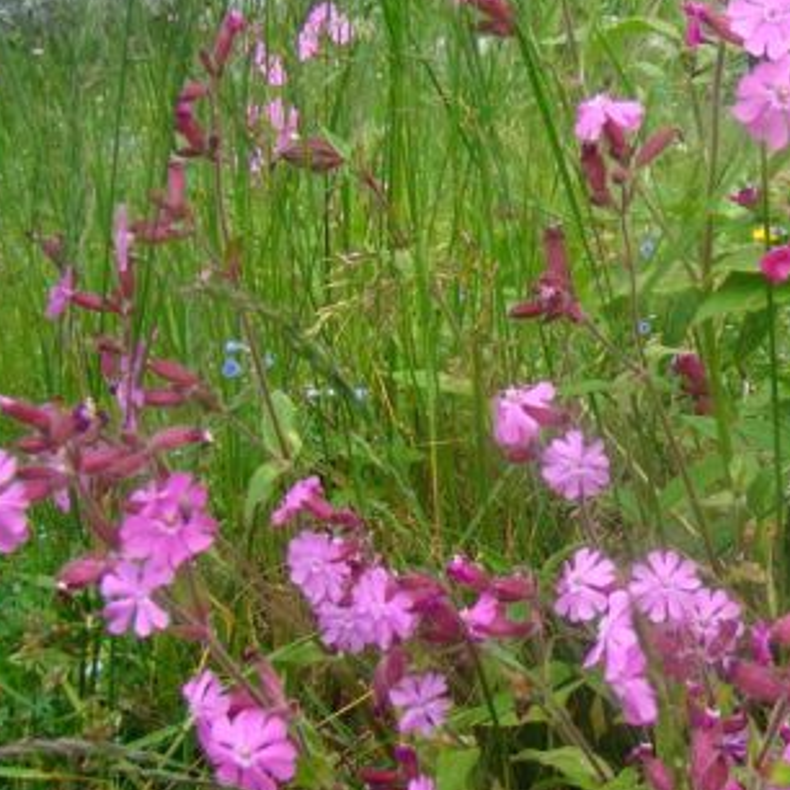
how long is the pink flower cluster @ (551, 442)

4.1 centimetres

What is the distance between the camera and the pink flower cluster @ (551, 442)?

66.6 centimetres

